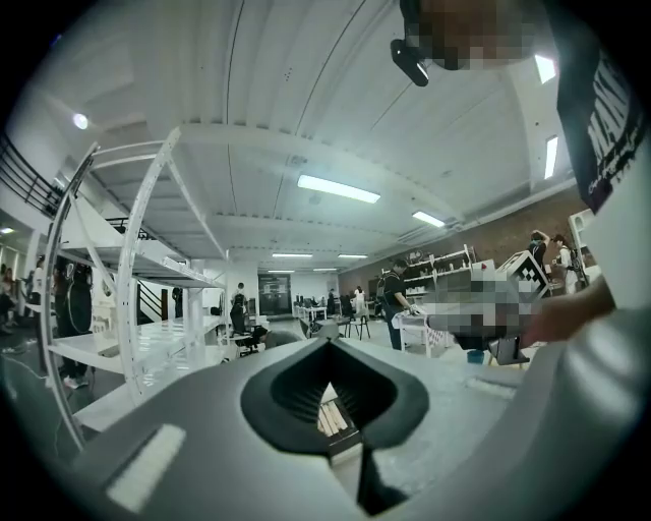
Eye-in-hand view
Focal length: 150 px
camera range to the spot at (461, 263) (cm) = 310
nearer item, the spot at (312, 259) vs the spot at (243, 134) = spot at (243, 134)
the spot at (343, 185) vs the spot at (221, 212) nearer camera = spot at (343, 185)
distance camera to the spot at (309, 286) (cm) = 542
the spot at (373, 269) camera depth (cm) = 514
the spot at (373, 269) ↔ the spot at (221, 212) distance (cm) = 466
